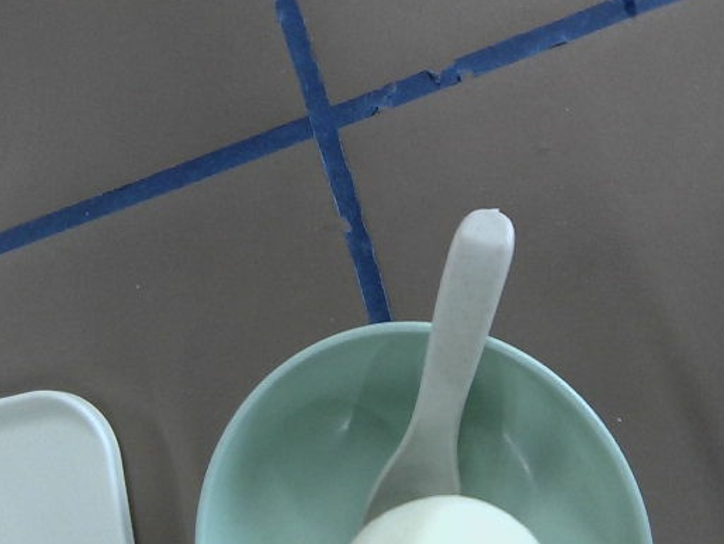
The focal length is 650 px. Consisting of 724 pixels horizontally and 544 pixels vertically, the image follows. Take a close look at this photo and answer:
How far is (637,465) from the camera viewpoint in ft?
0.76

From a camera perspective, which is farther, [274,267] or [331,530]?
[274,267]

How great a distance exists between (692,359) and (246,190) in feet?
0.61

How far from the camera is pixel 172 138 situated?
0.29 meters

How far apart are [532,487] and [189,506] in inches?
5.51

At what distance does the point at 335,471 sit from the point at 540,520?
77 mm

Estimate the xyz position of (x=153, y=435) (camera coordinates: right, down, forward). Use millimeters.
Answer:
(-87, 69, 280)

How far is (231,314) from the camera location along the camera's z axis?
0.28 meters

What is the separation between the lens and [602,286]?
0.780 ft

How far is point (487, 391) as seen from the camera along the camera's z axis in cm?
22.9

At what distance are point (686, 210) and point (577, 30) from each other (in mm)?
80

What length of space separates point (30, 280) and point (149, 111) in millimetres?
94

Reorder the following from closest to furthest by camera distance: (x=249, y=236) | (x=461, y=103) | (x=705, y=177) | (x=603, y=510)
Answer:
(x=603, y=510) < (x=705, y=177) < (x=461, y=103) < (x=249, y=236)

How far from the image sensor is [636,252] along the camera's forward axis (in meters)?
0.23

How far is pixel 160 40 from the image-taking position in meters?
0.29

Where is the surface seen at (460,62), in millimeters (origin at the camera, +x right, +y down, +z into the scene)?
(39, -84, 256)

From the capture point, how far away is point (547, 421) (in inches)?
8.67

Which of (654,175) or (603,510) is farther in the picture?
(654,175)

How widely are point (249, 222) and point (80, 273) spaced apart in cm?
8.3

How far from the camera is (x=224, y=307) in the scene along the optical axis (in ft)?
0.91

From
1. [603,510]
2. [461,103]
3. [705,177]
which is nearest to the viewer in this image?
[603,510]

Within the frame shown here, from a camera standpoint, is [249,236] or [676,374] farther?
[249,236]

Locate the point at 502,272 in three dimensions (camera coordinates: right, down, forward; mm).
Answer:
(54, 0, 247)
